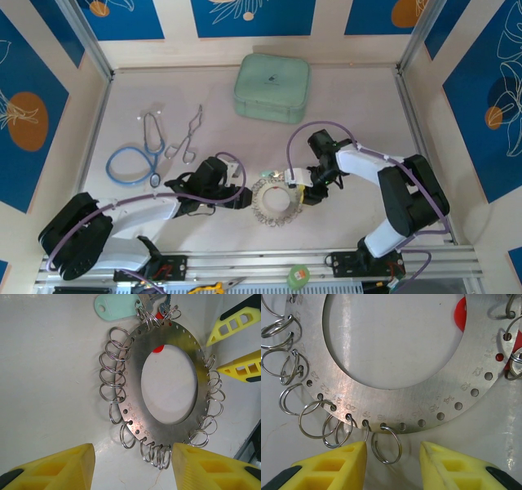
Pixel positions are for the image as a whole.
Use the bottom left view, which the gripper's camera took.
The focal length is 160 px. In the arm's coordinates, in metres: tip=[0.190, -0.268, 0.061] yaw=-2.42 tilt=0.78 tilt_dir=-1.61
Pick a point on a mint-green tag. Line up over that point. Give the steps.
Mint-green tag: pixel (116, 306)
Spot straight below the gripper: (102, 438)
Gap right in the image ≈ 0.012 m
Gap up in the image ≈ 0.116 m
Image right, in the arm's axes = (cos(yaw), sin(yaw)) = (cos(-2.42), sin(-2.42)) = (-0.751, -0.661)
Image up, in the arm's axes = (-sin(yaw), cos(yaw)) = (0.661, -0.751)
Move = gap right × image right + gap up × image up = 0.012 × (-0.751, -0.661) + 0.116 × (0.661, -0.751) = (0.068, -0.095) m
New position = tip + move = (0.190, -0.268) + (0.068, -0.095) = (0.258, -0.363) m
Length of the move = √(0.068² + (-0.095)²) = 0.117 m
Lined up to begin with (within 0.02 m)? 0.117 ≥ 0.02, so no
